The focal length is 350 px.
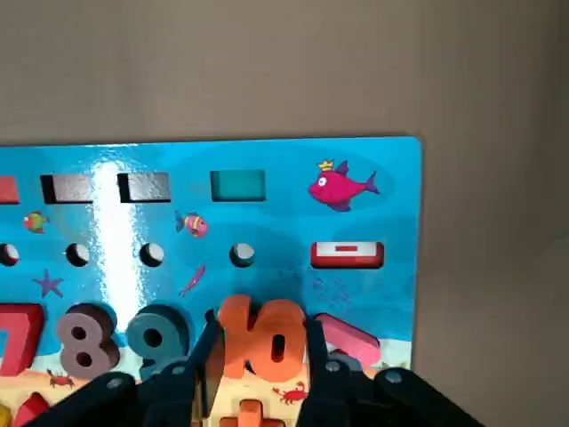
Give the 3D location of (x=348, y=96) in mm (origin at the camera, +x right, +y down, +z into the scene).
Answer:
(27, -51, 148)

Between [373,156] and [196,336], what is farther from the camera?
[196,336]

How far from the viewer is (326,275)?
0.529 feet

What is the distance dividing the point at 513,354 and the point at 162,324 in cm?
17.2

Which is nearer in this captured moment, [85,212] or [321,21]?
[321,21]

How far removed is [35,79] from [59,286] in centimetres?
10.0

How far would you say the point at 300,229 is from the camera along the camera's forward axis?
0.158 meters

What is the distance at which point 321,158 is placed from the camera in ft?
0.495

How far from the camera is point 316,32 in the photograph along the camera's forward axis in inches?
5.64

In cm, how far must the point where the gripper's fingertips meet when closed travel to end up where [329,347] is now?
3.3

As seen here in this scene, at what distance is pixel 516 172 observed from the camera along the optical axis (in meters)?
0.149

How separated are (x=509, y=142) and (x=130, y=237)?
6.97 inches

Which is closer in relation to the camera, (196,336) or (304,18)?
(304,18)

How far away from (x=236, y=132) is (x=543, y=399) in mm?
198

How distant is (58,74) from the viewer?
6.11 inches

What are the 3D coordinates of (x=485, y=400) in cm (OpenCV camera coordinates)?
(10.1, 9.4, 17.2)

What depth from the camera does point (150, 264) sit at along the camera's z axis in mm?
169

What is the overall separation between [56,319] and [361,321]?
157mm

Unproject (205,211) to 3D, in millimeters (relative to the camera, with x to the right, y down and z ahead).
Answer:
(-37, -2, 160)

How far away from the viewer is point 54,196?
0.166 meters

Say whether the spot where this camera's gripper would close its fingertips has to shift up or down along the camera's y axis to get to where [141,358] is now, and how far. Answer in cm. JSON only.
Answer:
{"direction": "down", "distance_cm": 2.1}

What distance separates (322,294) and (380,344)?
38 mm

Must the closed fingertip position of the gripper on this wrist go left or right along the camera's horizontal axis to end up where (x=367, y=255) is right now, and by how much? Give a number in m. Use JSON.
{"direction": "right", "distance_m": 0.047}

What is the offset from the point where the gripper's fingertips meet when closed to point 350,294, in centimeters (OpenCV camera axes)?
(3.9, -1.7, 0.7)

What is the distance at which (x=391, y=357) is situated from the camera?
0.167 metres
